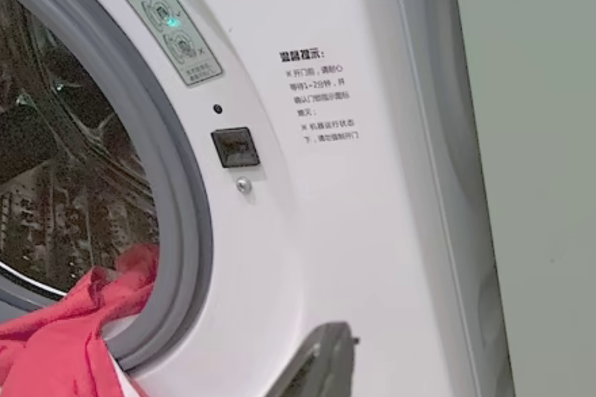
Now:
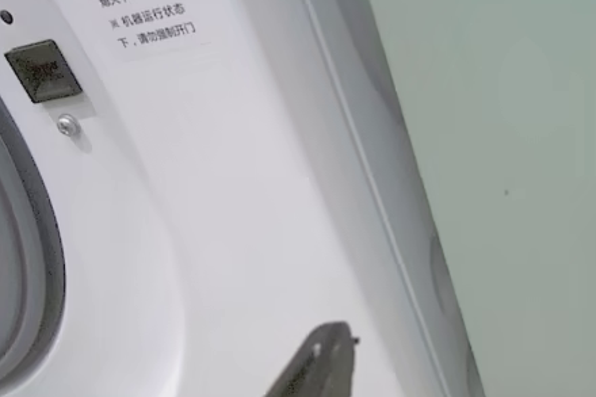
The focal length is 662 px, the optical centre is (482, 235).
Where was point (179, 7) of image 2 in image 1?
[350, 122]
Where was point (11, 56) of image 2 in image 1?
[214, 134]
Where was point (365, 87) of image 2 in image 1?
[460, 179]
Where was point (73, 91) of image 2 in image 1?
[253, 162]
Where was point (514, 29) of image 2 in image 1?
[570, 155]
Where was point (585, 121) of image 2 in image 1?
out of view
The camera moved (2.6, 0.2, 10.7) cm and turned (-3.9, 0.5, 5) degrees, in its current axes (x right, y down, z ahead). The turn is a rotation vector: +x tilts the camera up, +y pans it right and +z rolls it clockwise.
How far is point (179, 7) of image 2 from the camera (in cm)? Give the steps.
Same point in image 1: (350, 122)
Lens distortion: small
Without the rotation = (350, 122) rotated by (3.9, -0.5, -5) degrees = (331, 87)
Shift in x = 331 - 179 = 152 px
Pixels from centre = 331 - 482 = -151 px
Depth = (focal length * move right - pixels from centre * move ahead) / shift = (662 * 2.6 - (-151) * 10.7) / 152 = (1721.2 - (-1615.7)) / 152 = 3336.9 / 152 = 22.0 cm
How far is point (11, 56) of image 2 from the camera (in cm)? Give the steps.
Same point in image 1: (214, 134)
Lens distortion: too large to triangulate
Depth by eye ≈ 24.7 cm
